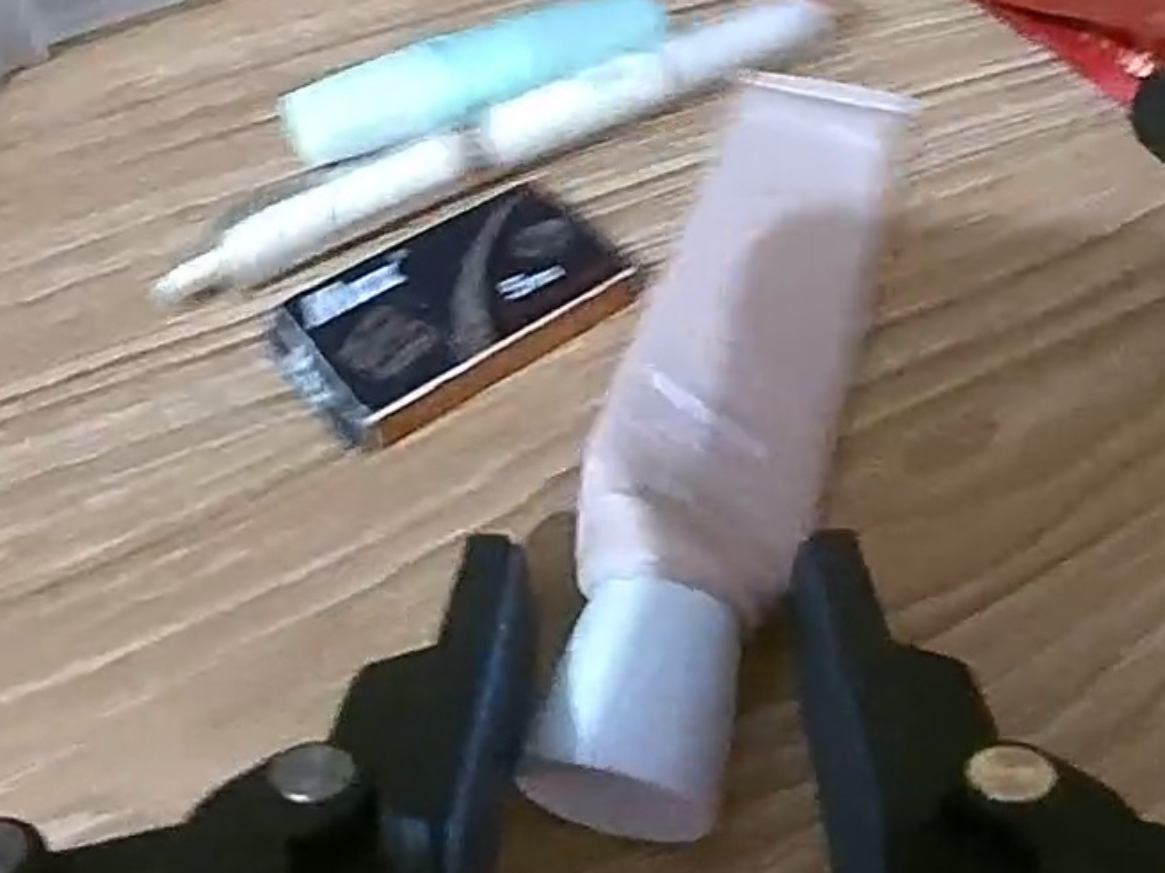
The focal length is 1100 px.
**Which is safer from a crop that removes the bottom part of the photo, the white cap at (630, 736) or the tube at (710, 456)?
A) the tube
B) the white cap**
A) the tube

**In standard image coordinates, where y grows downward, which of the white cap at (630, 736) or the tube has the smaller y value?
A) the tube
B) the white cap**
A) the tube

